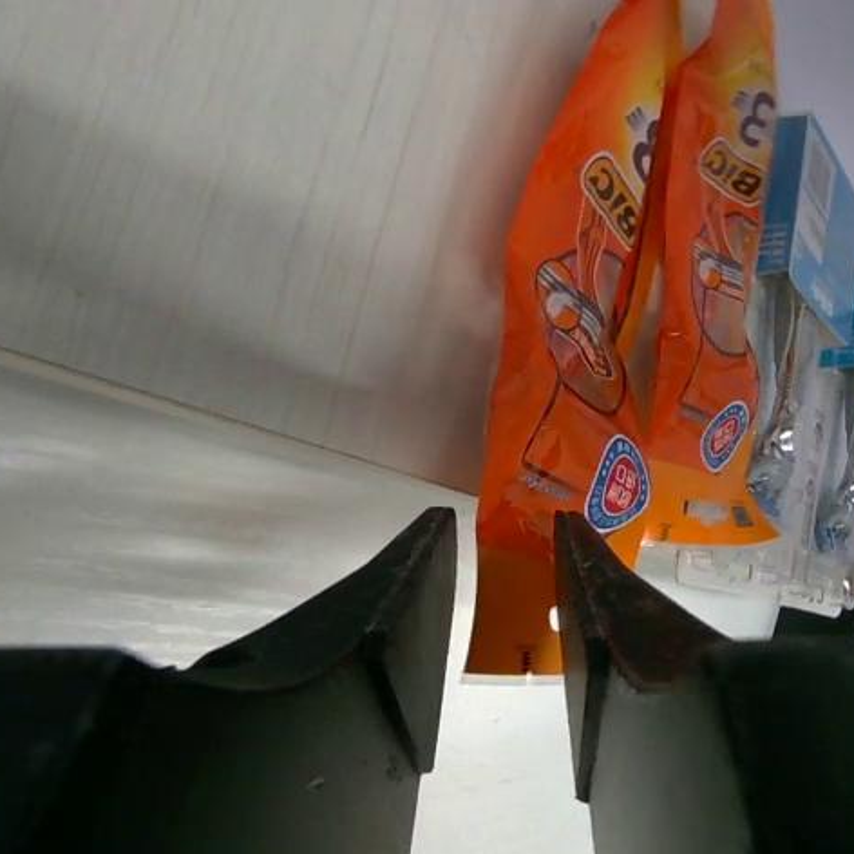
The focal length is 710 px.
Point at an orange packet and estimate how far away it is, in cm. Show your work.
Position in the image: (721, 118)
Endpoints: (695, 53), (695, 543)
Size in pixels = 543 − 53 = 490 px
Actual size ≈ 15.0 cm
Distance = focal length × actual size ÷ size in pixels = 710 × 15.0 ÷ 490 = 21.7 cm
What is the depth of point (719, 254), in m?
0.226
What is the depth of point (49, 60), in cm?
9.8
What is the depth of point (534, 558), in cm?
13.8
